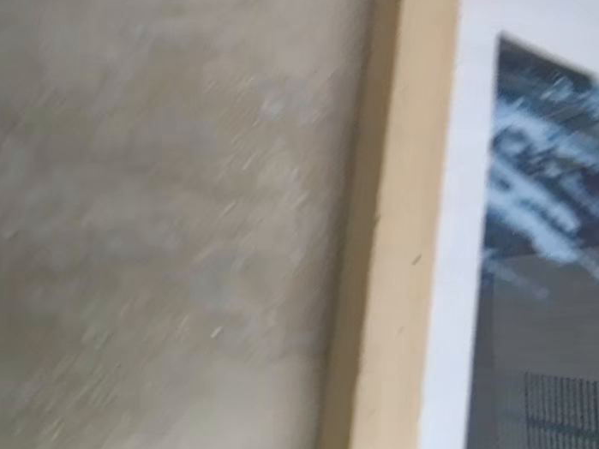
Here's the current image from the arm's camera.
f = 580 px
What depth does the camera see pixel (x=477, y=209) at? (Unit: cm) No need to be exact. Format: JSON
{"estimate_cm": 19}

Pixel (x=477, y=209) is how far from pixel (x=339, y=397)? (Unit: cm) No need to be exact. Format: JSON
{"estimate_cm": 7}

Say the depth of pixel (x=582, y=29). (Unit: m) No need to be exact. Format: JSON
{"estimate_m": 0.22}

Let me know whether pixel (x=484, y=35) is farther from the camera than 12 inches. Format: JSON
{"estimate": false}

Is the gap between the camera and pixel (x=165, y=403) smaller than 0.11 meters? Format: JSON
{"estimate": false}

